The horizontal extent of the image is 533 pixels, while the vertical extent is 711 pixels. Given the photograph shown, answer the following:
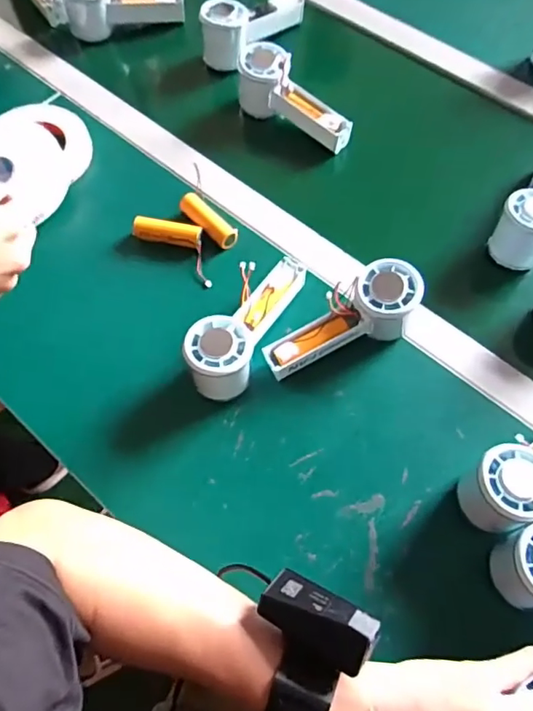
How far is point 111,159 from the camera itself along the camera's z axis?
24.67 inches

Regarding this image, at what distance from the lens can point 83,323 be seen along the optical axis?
0.517m

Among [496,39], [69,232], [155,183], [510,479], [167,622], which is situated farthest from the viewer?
[496,39]

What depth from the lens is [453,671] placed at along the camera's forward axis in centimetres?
31.3

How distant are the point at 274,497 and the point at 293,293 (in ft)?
0.628

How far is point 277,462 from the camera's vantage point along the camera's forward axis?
45.9cm

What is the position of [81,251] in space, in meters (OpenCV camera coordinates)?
(-0.188, -0.105, 0.543)

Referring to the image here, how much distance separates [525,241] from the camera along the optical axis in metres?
0.510

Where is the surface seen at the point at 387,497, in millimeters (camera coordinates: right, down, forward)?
(103, 121, 442)

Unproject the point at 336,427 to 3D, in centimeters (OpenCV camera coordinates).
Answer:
(6.3, 6.5, 46.8)

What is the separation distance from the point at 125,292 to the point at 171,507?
0.715 ft

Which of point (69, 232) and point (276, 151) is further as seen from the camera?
point (276, 151)

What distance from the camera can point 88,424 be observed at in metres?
0.488

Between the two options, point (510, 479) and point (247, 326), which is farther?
point (247, 326)

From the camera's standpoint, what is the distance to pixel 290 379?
486 mm

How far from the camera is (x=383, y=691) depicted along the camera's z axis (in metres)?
0.303

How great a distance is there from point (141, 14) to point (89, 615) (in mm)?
742

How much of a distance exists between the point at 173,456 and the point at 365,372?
0.193 metres

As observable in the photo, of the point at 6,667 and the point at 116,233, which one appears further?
the point at 116,233

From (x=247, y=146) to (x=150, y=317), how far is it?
324mm

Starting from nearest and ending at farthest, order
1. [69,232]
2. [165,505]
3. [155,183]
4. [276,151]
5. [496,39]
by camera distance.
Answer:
1. [165,505]
2. [69,232]
3. [155,183]
4. [276,151]
5. [496,39]

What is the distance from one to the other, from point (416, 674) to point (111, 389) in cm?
34.5

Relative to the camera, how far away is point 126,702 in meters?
0.591
